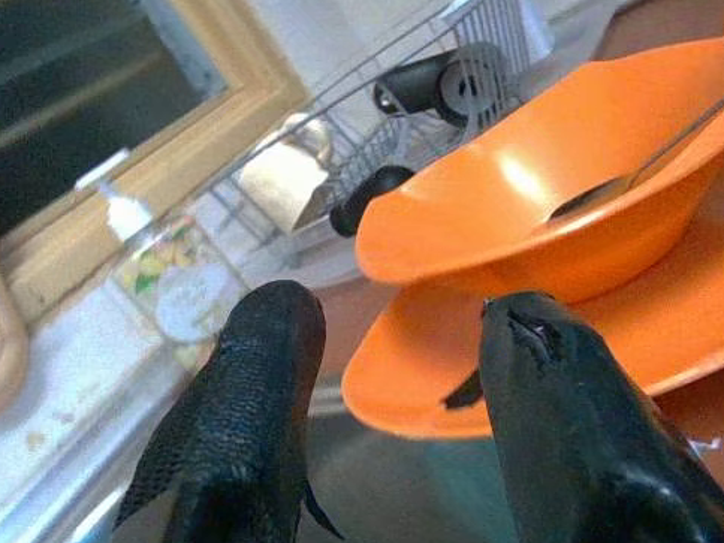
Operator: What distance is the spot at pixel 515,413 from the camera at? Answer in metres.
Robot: 0.086 metres
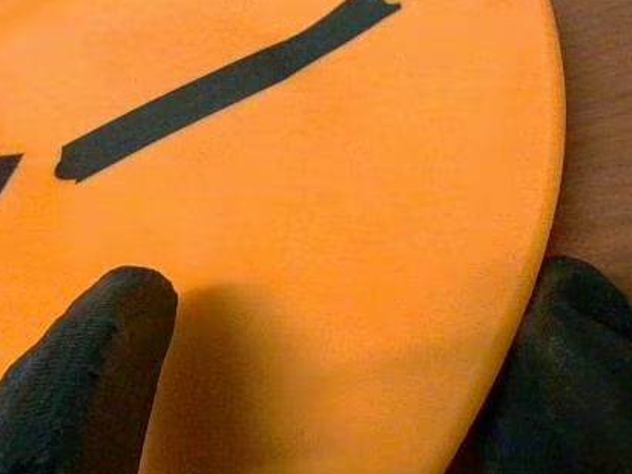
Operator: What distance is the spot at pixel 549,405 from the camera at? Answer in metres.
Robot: 0.078 metres
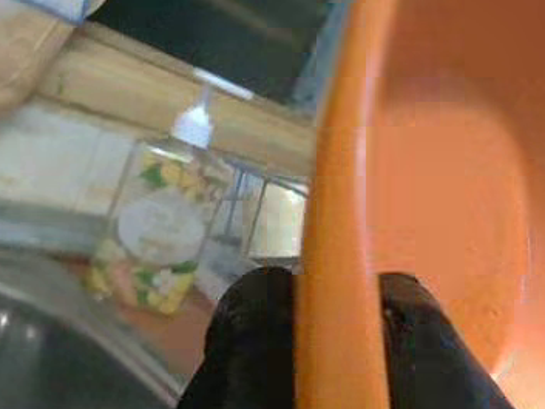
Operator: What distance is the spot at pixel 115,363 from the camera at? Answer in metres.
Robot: 0.370 metres
